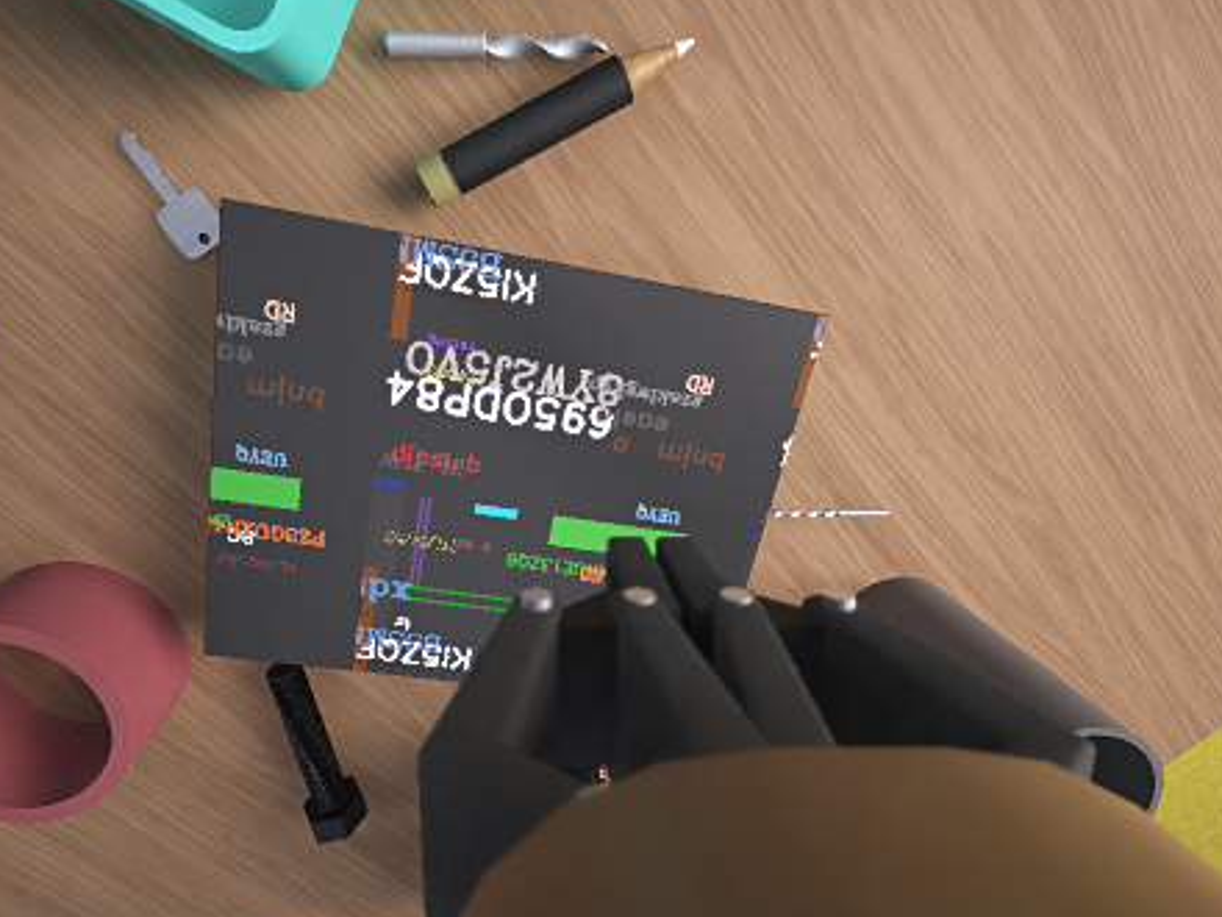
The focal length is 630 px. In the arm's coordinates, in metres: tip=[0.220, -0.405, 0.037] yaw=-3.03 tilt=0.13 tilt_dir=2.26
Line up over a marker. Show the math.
Marker: at (542, 123)
Going straight down, the gripper lands at: (577, 437)
Error right in the image ≈ -0.013 m
Error up in the image ≈ 0.110 m
Image right, in the arm's axes = (cos(yaw), sin(yaw)) = (cos(-3.03), sin(-3.03)) = (-0.994, -0.111)
Image up, in the arm's axes = (-sin(yaw), cos(yaw)) = (0.111, -0.994)
Move = error right × image right + error up × image up = -0.013 × (-0.994, -0.111) + 0.110 × (0.111, -0.994) = (0.025, -0.108) m
Goal = tip + move = (0.220, -0.405) + (0.025, -0.108) = (0.245, -0.513) m
Length of the move = √(0.025² + (-0.108)²) = 0.111 m
Already lined up (within 0.02 m)? 0.111 ≥ 0.02, so no
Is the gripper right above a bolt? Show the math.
Bolt: at (317, 759)
Going straight down, the gripper lands at: (577, 437)
Error right in the image ≈ -0.115 m
Error up in the image ≈ -0.154 m
Image right, in the arm's axes = (cos(yaw), sin(yaw)) = (cos(-3.03), sin(-3.03)) = (-0.994, -0.111)
Image up, in the arm's axes = (-sin(yaw), cos(yaw)) = (0.111, -0.994)
Move = error right × image right + error up × image up = -0.115 × (-0.994, -0.111) + (-0.154) × (0.111, -0.994) = (0.097, 0.166) m
Goal = tip + move = (0.220, -0.405) + (0.097, 0.166) = (0.317, -0.239) m
Length of the move = √(0.097² + 0.166²) = 0.192 m
Lined up (within 0.02 m)? 0.192 ≥ 0.02, so no
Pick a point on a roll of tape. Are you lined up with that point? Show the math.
Roll of tape: at (4, 734)
Going straight down, the gripper lands at: (577, 437)
Error right in the image ≈ -0.244 m
Error up in the image ≈ -0.133 m
Image right, in the arm's axes = (cos(yaw), sin(yaw)) = (cos(-3.03), sin(-3.03)) = (-0.994, -0.111)
Image up, in the arm's axes = (-sin(yaw), cos(yaw)) = (0.111, -0.994)
Move = error right × image right + error up × image up = -0.244 × (-0.994, -0.111) + (-0.133) × (0.111, -0.994) = (0.228, 0.159) m
Goal = tip + move = (0.220, -0.405) + (0.228, 0.159) = (0.448, -0.246) m
Length of the move = √(0.228² + 0.159²) = 0.278 m
Lined up (within 0.02 m)? 0.278 ≥ 0.02, so no
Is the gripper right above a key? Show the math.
Key: at (179, 209)
Going straight down, the gripper lands at: (577, 437)
Error right in the image ≈ -0.145 m
Error up in the image ≈ 0.081 m
Image right, in the arm's axes = (cos(yaw), sin(yaw)) = (cos(-3.03), sin(-3.03)) = (-0.994, -0.111)
Image up, in the arm's axes = (-sin(yaw), cos(yaw)) = (0.111, -0.994)
Move = error right × image right + error up × image up = -0.145 × (-0.994, -0.111) + 0.081 × (0.111, -0.994) = (0.153, -0.064) m
Goal = tip + move = (0.220, -0.405) + (0.153, -0.064) = (0.373, -0.469) m
Length of the move = √(0.153² + (-0.064)²) = 0.166 m
Lined up (within 0.02 m)? 0.166 ≥ 0.02, so no
